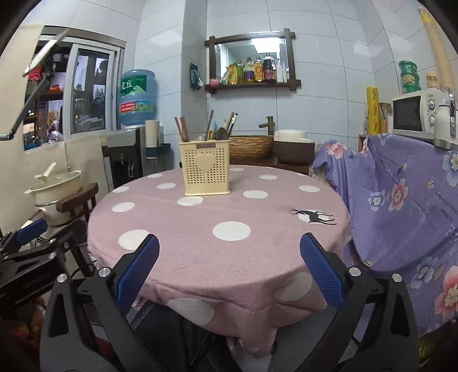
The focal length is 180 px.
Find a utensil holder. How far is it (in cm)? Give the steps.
Location: (204, 159)
Endpoints: (182, 169), (228, 166)
Size in the image = sqrt((228 - 182)**2 + (169 - 166)**2) = 46 px
Real size ~ 13.2 cm
Depth = focal length * real size / size in the image = 180 * 13.2 / 46 = 51.7 cm
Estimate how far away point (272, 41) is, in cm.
109.0
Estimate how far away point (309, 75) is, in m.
1.100
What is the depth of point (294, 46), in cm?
104.7
